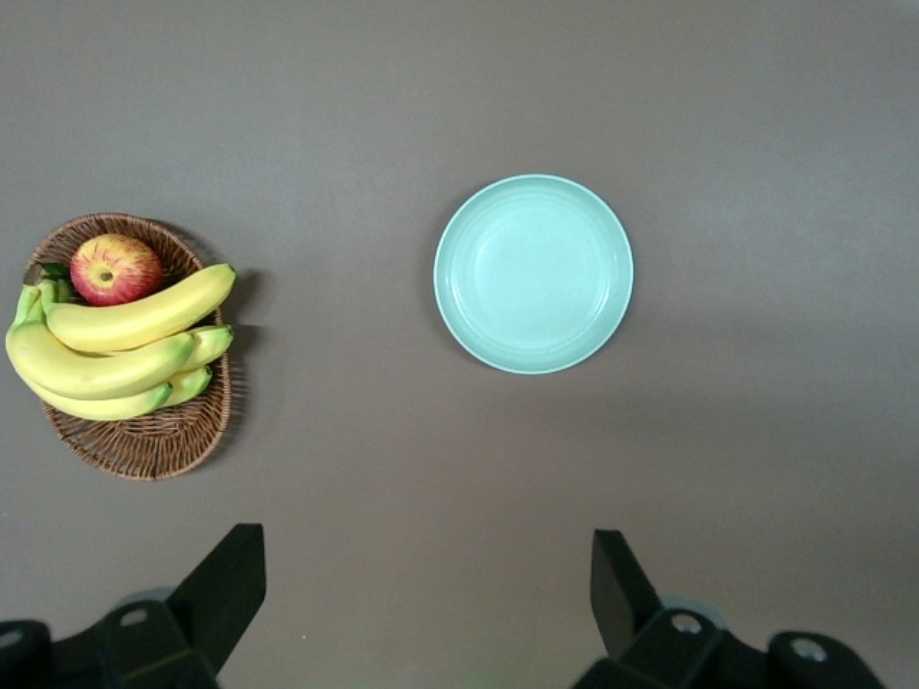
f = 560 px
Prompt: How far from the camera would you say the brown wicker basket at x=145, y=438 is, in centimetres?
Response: 60.9 cm.

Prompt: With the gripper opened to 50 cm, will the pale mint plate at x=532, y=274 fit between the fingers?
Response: Yep.

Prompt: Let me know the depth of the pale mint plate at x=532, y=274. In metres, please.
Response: 0.576 m.

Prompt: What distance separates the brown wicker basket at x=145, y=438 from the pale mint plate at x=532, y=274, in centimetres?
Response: 45.7 cm.

